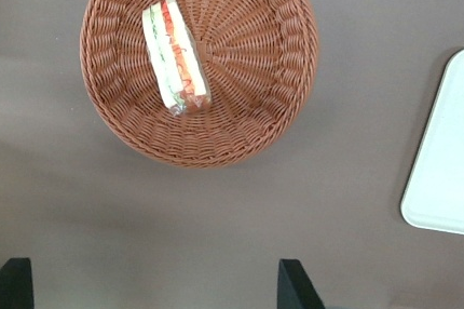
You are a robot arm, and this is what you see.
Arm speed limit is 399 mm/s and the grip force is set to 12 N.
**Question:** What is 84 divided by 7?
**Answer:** 12

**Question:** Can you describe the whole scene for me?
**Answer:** A round, reddish-brown woven basket sits on a plain grey surface with a wrapped sandwich inside it. Part of a pale, rounded-corner object, possibly a tray or board, shows at the right edge. Two dark gripper fingers are visible along the bottom.

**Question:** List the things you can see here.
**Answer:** Woven basket, wrapped sandwich, pale flat object, dark gripper fingers

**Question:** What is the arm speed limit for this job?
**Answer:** 399 mm/s

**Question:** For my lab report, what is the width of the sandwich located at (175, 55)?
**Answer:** Edge to edge, the sandwich located at (175, 55) spans 2 in.

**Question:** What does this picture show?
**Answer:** It shows a gripper's view of a grey surface with a wrapped sandwich in a woven basket and a pale flat object off to the right.

